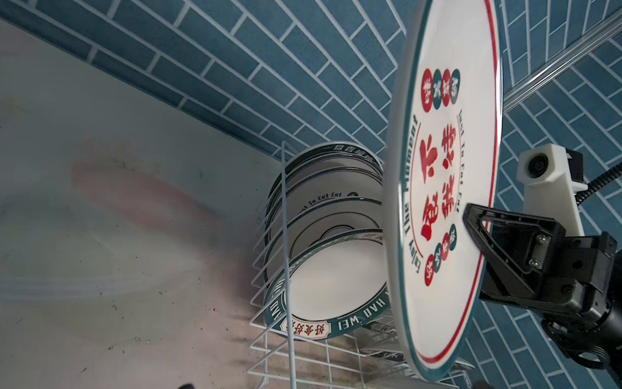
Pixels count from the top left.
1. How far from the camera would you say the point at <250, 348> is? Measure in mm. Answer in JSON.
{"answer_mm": 340}
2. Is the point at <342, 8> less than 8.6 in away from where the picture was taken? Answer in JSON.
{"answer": false}
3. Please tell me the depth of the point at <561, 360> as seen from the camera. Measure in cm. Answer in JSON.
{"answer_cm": 57.5}
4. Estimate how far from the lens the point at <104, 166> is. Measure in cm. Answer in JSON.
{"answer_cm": 34.5}
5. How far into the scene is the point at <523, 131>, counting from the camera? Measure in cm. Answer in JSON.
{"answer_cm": 75.4}
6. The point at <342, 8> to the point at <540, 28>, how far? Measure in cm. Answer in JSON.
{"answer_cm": 49.1}
